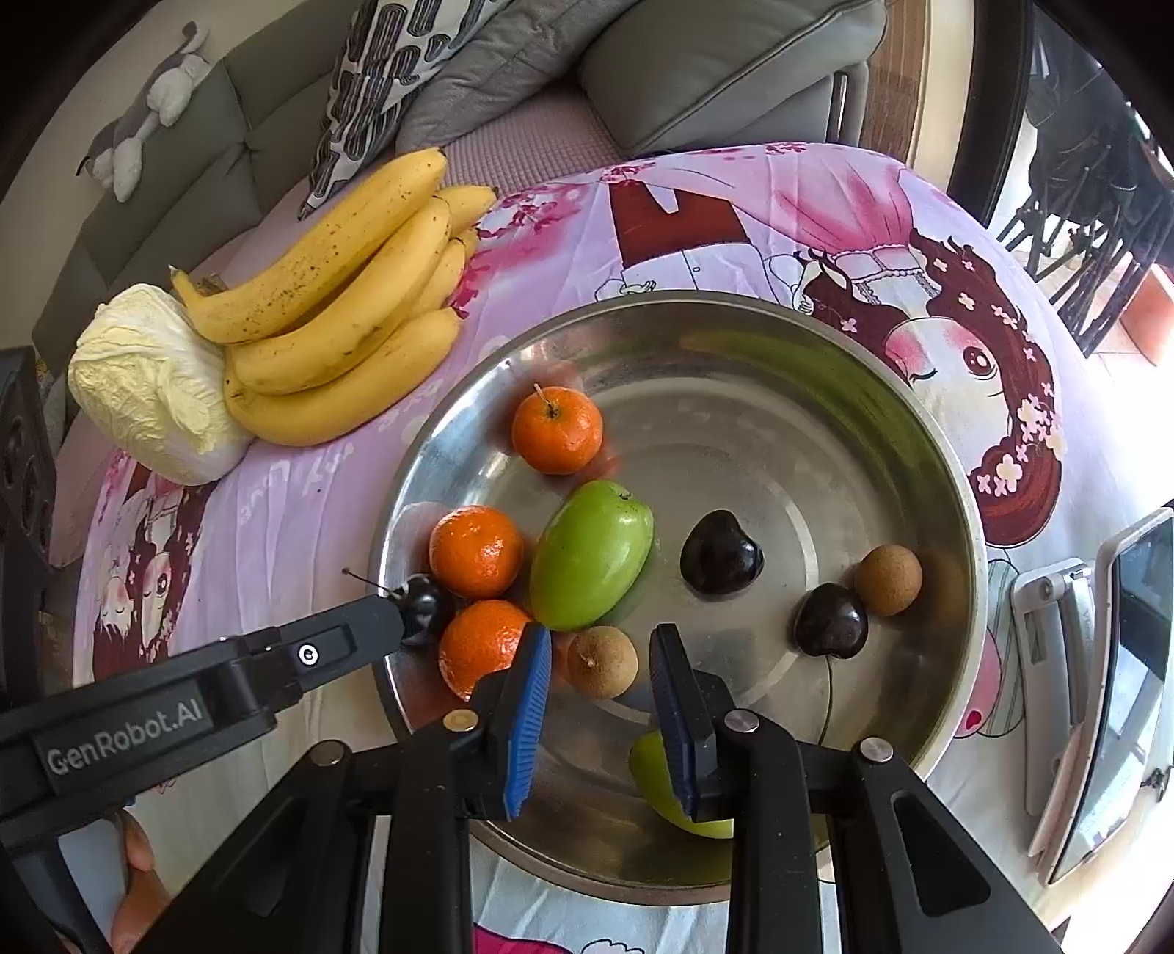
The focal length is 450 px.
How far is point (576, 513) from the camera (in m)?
0.156
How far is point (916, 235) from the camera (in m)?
0.197
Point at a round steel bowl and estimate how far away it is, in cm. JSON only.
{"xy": [731, 402], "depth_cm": 19.1}
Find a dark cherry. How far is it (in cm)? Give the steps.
Location: (719, 558)
Edges: (693, 527), (742, 588)
Span in pixels = sqrt((742 - 693)^2 + (588 - 527)^2) = 78 px
Actual span: about 2.8 cm
Distance from the camera = focal length * actual span / span in pixels = 450 * 2.8 / 78 = 16.2 cm
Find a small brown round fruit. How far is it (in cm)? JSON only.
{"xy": [601, 657], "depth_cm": 14.6}
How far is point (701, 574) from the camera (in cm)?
15.7
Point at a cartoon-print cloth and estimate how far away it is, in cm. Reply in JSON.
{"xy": [837, 233], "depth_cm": 21.2}
